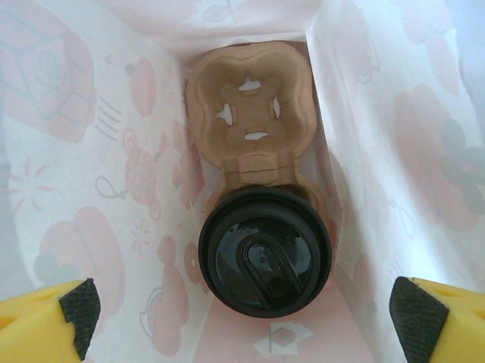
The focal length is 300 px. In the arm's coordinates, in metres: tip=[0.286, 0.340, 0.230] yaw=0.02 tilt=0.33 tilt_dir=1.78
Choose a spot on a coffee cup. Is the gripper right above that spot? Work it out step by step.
Coffee cup: at (265, 253)
Where the gripper would land: (252, 218)
Offset right in the picture ≈ 0.008 m
Offset up in the picture ≈ -0.023 m
Picture right, in the arm's axes = (cos(yaw), sin(yaw)) = (cos(0.02), sin(0.02)) = (1.000, 0.020)
Picture up, in the arm's axes = (-sin(yaw), cos(yaw)) = (-0.020, 1.000)
Move = offset right * picture right + offset up * picture up = 0.008 * (1.000, 0.020) + (-0.023) * (-0.020, 1.000) = (0.008, -0.023) m
New position = tip + move = (0.286, 0.340) + (0.008, -0.023) = (0.294, 0.317) m
Distance to move = sqrt(0.008^2 + (-0.023)^2) = 0.024 m
Lined up (within 0.02 m)? 0.024 >= 0.02, so no
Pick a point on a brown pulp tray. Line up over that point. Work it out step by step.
Brown pulp tray: at (246, 102)
Where the gripper would land: (252, 218)
Offset right in the picture ≈ -0.008 m
Offset up in the picture ≈ 0.086 m
Picture right, in the arm's axes = (cos(yaw), sin(yaw)) = (cos(0.02), sin(0.02)) = (1.000, 0.020)
Picture up, in the arm's axes = (-sin(yaw), cos(yaw)) = (-0.020, 1.000)
Move = offset right * picture right + offset up * picture up = -0.008 * (1.000, 0.020) + 0.086 * (-0.020, 1.000) = (-0.010, 0.086) m
New position = tip + move = (0.286, 0.340) + (-0.010, 0.086) = (0.276, 0.426) m
Distance to move = sqrt((-0.010)^2 + 0.086^2) = 0.087 m
Lined up to begin with (within 0.02 m)? 0.087 >= 0.02, so no
